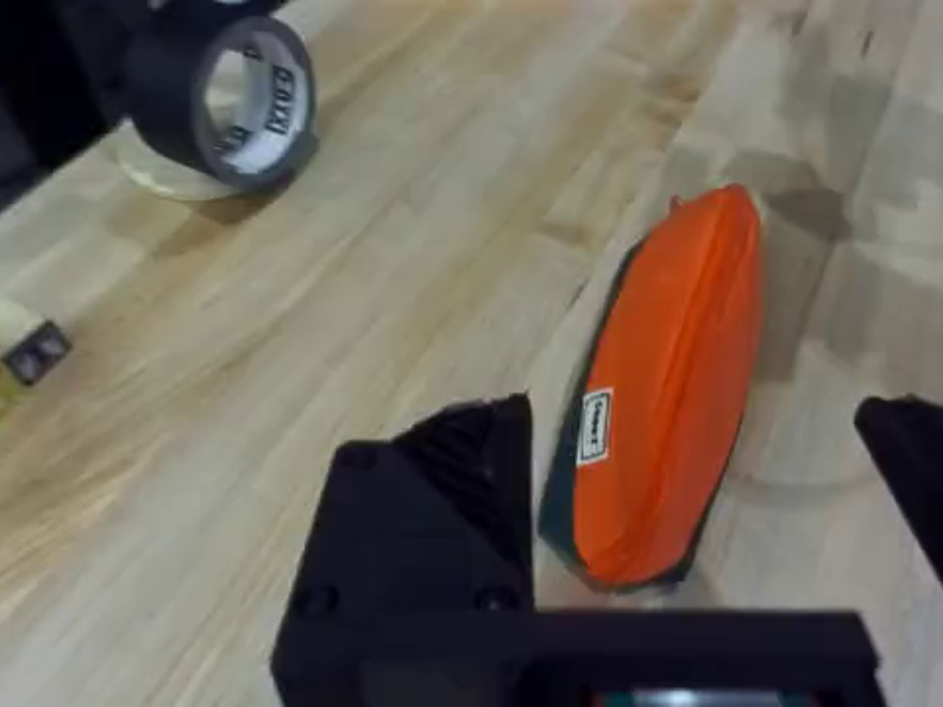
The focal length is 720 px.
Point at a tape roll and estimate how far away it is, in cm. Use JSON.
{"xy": [250, 154], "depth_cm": 43.3}
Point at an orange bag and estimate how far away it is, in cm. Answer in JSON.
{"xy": [651, 423], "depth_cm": 30.0}
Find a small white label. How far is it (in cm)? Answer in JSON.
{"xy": [594, 419], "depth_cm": 34.0}
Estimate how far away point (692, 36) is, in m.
0.60
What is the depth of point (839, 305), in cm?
46.7
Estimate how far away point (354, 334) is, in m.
0.40
